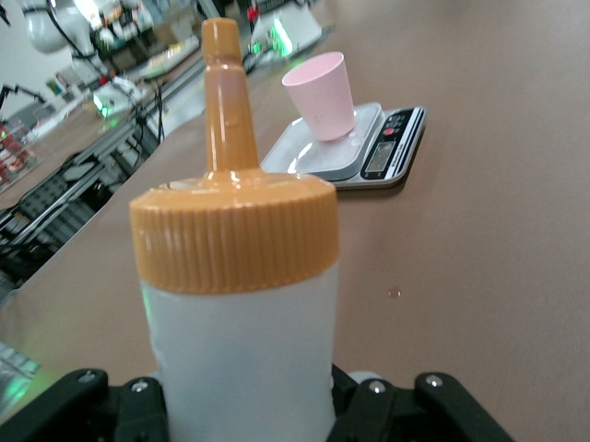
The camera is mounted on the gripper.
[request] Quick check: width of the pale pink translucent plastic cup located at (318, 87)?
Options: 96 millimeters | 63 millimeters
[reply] 63 millimeters
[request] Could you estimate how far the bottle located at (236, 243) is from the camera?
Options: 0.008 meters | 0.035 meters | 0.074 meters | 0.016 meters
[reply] 0.074 meters
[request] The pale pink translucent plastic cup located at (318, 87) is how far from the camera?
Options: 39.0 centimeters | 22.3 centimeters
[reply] 39.0 centimeters
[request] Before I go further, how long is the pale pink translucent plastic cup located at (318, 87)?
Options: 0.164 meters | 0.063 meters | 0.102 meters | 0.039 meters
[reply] 0.102 meters
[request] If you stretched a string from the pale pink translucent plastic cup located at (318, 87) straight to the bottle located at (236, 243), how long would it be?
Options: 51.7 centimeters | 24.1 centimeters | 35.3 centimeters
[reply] 35.3 centimeters
